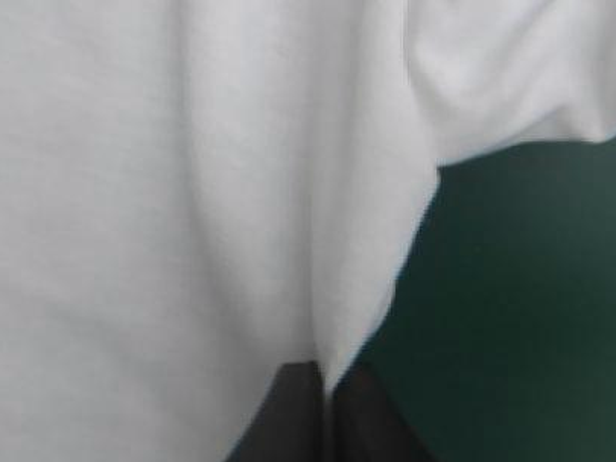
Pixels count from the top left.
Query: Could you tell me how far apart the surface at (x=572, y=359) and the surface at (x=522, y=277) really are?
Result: roughly 0.8 inches
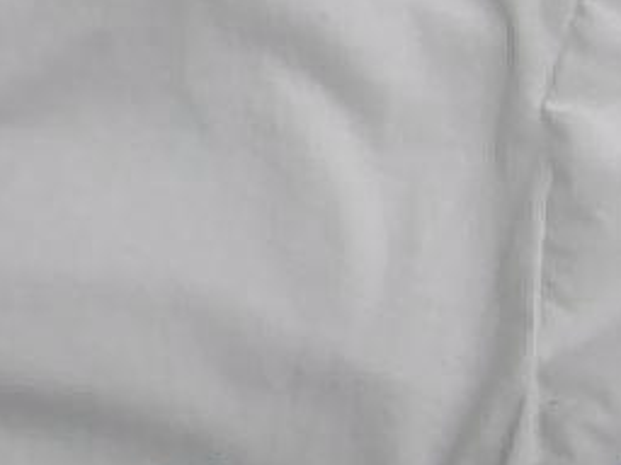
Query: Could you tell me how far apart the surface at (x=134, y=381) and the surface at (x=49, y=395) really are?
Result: roughly 1.0 inches
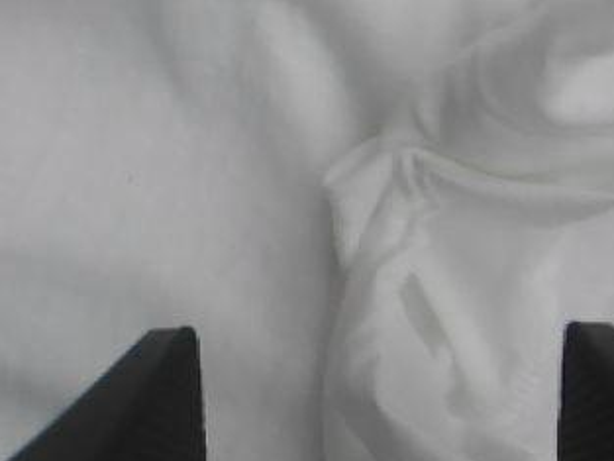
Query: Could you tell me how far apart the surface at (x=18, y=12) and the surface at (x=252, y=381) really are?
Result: roughly 4.0 inches
